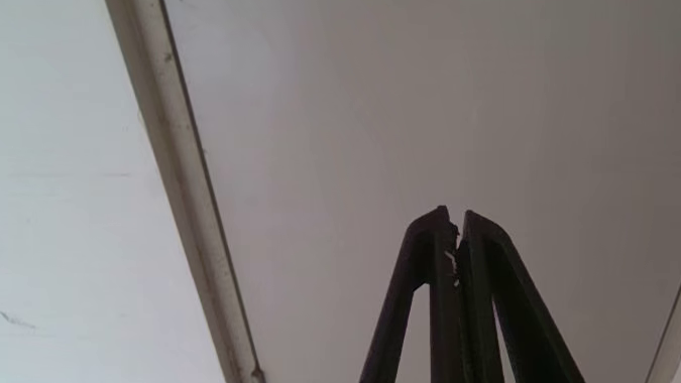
Q1. So how far away from us is point column 546, row 13 in this picture, in inches?
A1. The camera is 21.2 inches from point column 546, row 13.

Q2. Work out how far point column 656, row 37 is from the camera's viewpoint. Answer in inches.
A2. 21.3 inches or so.

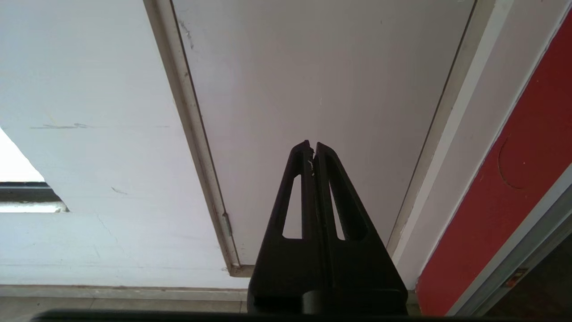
Q3. So how far away from us is point column 235, row 218 in this picture, in inches?
A3. The camera is 33.9 inches from point column 235, row 218.

Q4. Work out how far point column 489, row 73 is from the camera's viewpoint. Answer in inches.
A4. 20.3 inches or so.

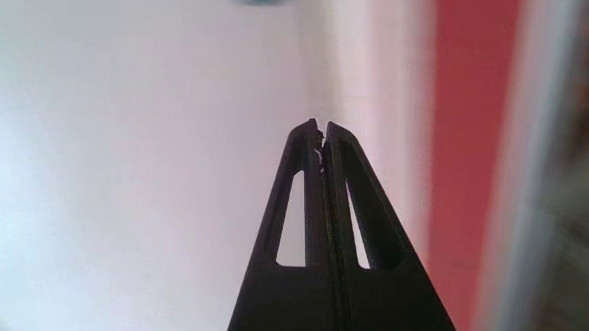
Q5. So how far away from us is point column 130, row 303 in this picture, in inches?
A5. The camera is 23.6 inches from point column 130, row 303.

Q6. Work out how far point column 545, row 234 is from the camera's viewpoint. Answer in inches.
A6. 22.5 inches or so.

